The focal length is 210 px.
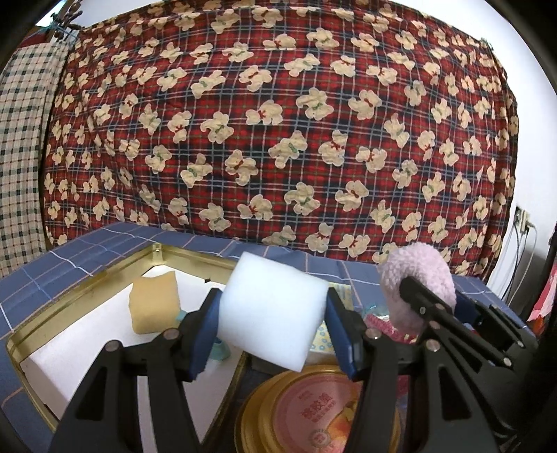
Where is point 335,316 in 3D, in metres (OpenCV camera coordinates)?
(0.029, 0.037, 0.092)

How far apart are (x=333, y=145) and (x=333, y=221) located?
166 mm

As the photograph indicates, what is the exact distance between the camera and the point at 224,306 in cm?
10.7

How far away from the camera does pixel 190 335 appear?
0.248ft

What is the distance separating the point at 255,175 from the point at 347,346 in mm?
405

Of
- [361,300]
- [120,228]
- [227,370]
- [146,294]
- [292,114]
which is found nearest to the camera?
[227,370]

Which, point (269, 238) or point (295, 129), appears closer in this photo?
point (295, 129)

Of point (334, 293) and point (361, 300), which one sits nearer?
point (334, 293)

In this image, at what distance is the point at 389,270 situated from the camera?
15.1 centimetres

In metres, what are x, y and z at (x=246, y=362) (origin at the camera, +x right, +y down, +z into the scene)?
(-0.022, 0.105, 0.157)

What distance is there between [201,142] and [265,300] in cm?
40.9

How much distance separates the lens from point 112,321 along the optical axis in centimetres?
18.0

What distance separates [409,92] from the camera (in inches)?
12.84

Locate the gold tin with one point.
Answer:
[87, 286]

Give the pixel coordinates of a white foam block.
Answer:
[273,310]

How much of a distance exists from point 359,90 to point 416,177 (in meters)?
0.245

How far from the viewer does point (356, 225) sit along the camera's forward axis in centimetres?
46.7

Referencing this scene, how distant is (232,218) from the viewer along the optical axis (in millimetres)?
472

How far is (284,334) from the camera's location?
9.9cm
